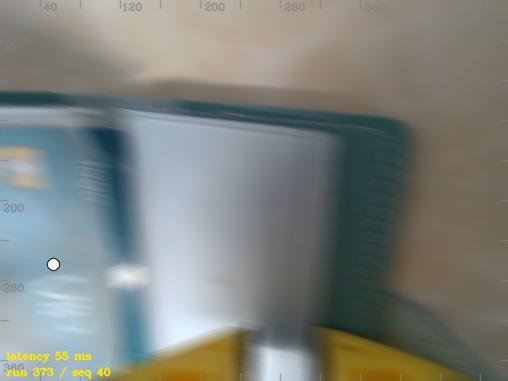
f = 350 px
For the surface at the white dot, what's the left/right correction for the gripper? left 68 mm
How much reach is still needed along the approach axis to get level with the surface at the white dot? 16 mm
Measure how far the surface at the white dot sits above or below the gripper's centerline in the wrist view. up 15 mm
